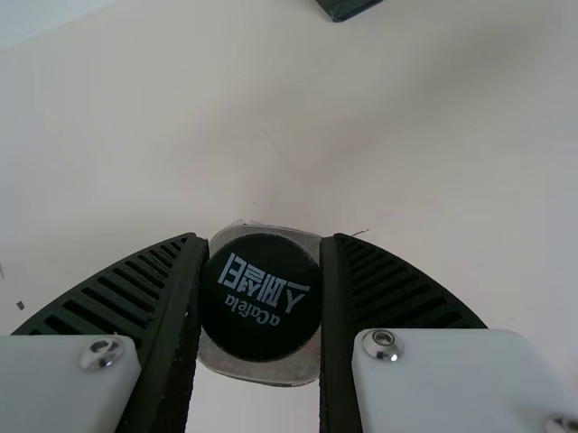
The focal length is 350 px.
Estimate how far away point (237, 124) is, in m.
0.308
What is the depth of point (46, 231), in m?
0.272
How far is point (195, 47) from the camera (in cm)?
32.9
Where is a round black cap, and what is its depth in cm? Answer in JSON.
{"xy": [259, 293], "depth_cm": 10.5}
